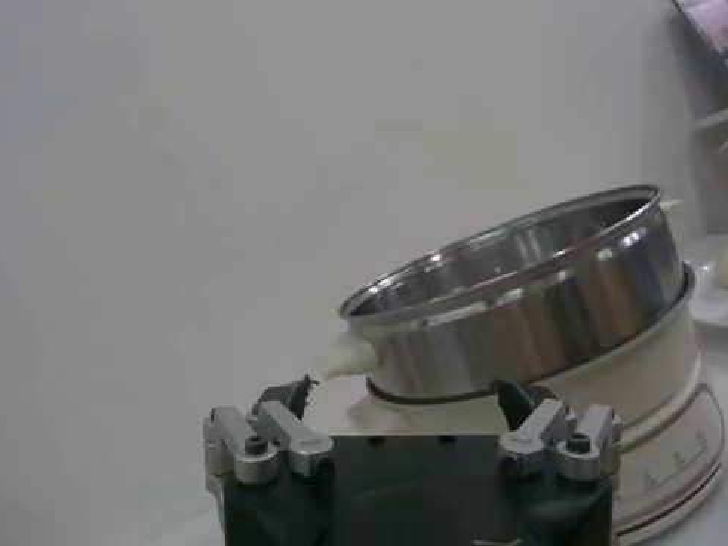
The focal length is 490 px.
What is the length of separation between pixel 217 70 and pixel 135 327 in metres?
0.345

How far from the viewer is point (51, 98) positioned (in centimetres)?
57.3

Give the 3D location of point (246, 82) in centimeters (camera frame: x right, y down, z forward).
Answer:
(-15.7, -25.6, 65.9)

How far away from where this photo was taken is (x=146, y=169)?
0.612m

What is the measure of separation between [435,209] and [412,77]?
20.9cm

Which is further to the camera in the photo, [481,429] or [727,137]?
[727,137]

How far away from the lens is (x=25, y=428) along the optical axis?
1.877ft

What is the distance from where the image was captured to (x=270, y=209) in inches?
26.12

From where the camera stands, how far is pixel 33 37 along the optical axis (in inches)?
22.48

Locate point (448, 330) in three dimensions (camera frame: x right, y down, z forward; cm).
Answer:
(5.8, 3.9, 33.1)

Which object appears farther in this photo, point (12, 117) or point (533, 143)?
point (533, 143)

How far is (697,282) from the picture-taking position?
728 mm

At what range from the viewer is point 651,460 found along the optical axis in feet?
1.063

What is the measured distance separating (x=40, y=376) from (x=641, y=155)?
3.368 ft

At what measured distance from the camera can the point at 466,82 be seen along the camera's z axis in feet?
2.600

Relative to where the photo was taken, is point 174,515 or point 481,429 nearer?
point 481,429

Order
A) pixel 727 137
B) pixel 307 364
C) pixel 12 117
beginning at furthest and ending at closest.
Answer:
pixel 727 137 → pixel 307 364 → pixel 12 117

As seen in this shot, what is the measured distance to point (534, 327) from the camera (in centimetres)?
31.2

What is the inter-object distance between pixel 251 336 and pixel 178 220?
175 mm

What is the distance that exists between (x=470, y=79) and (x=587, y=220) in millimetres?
410

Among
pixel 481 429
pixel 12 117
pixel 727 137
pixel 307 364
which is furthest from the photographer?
pixel 727 137

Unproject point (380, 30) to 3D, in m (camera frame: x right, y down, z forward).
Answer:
(0.026, -0.371, 0.746)

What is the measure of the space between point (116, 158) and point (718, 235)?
109.5 centimetres
